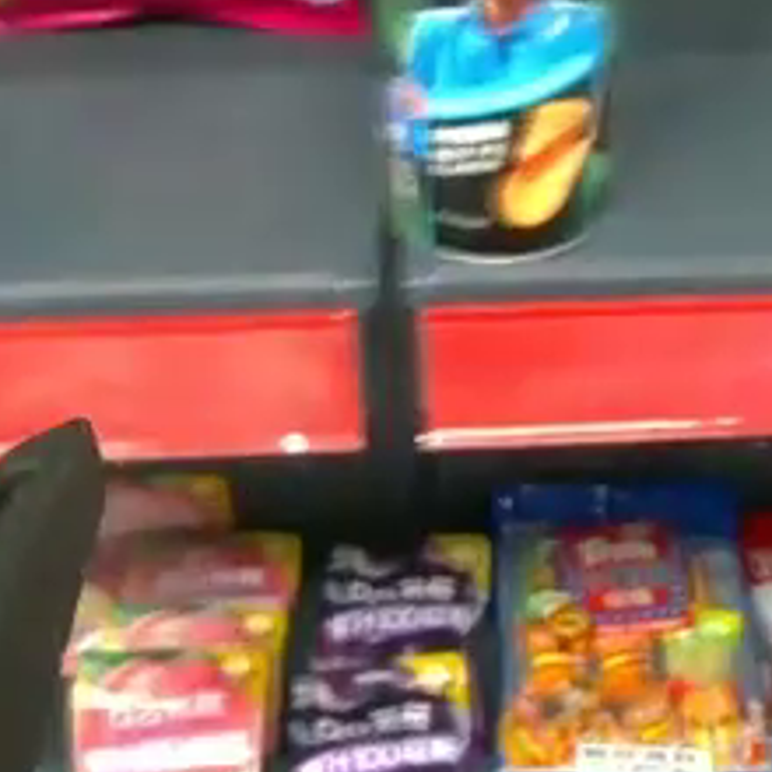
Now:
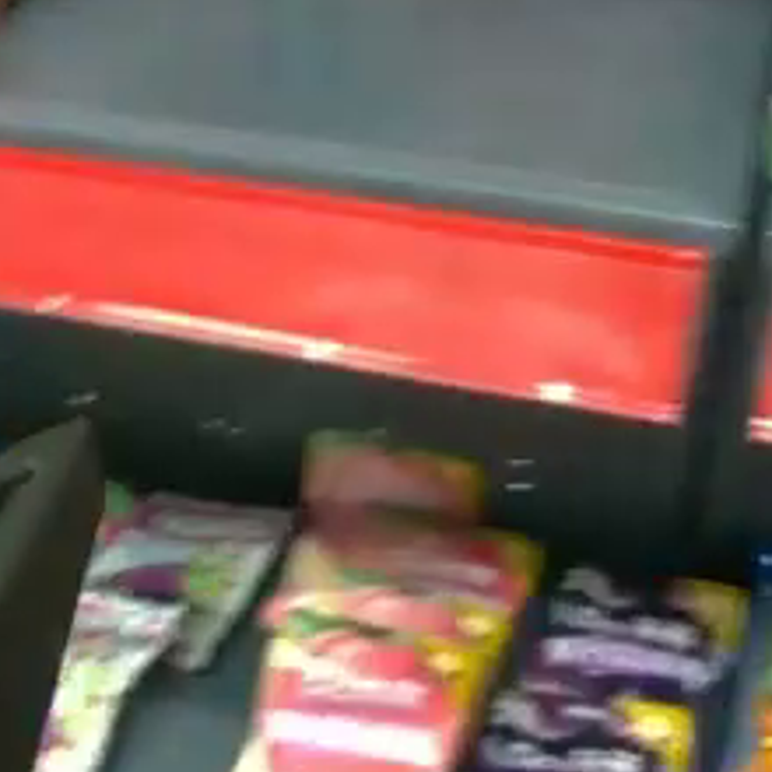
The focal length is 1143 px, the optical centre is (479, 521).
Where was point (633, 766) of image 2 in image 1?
[425, 714]
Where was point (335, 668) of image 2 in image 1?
[135, 698]
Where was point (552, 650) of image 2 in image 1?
[332, 629]
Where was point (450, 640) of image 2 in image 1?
[236, 644]
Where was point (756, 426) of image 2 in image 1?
[427, 439]
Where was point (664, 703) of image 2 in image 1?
[441, 651]
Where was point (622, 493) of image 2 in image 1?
[363, 472]
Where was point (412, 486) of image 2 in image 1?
[166, 509]
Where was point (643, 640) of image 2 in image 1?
[411, 600]
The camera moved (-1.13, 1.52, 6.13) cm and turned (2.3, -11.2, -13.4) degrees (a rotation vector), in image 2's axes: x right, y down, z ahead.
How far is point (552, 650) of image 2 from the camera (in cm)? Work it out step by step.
Match in image 1: (332, 629)
Lens distortion: small
Without the rotation = (332, 629) rotated by (-2.3, 11.2, 13.4) degrees = (528, 663)
Parallax in x = 528 - 552 = -24 px
Pixels from centre = 528 - 479 = 49 px
Depth = (focal length × move right - pixels from centre × move ahead) / parallax = (1143 × (-1.13) - 49 × 6.13) / (-24) = (-1291.59 - 300.37) / (-24) = -1591.96 / (-24) = 66.3 cm
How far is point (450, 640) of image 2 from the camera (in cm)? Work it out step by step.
Match in image 1: (236, 644)
Lens distortion: small
Without the rotation = (236, 644) rotated by (-2.3, 11.2, 13.4) degrees = (434, 654)
Parallax in x = 434 - 450 = -16 px
Pixels from centre = 434 - 479 = -45 px
Depth = (focal length × move right - pixels from centre × move ahead) / parallax = (1143 × (-1.13) - (-45) × 6.13) / (-16) = (-1291.59 - (-275.85)) / (-16) = -1015.74 / (-16) = 63.5 cm
